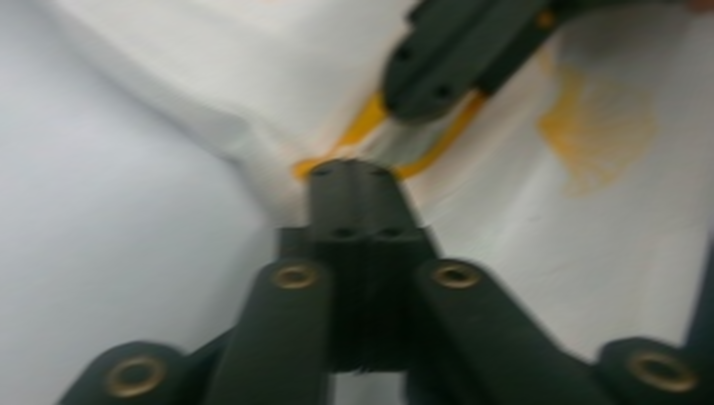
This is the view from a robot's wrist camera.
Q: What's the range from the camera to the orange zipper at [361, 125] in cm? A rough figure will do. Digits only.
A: 12
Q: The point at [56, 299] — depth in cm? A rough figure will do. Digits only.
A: 10
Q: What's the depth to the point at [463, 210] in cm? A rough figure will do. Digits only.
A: 13
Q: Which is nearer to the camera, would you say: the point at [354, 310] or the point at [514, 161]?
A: point at [354, 310]
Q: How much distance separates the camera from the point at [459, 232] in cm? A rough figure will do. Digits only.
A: 12
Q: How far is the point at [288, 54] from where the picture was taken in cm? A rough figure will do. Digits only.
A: 14
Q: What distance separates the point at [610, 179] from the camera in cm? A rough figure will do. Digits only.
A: 14
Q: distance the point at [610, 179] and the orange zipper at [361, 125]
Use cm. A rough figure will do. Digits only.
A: 7
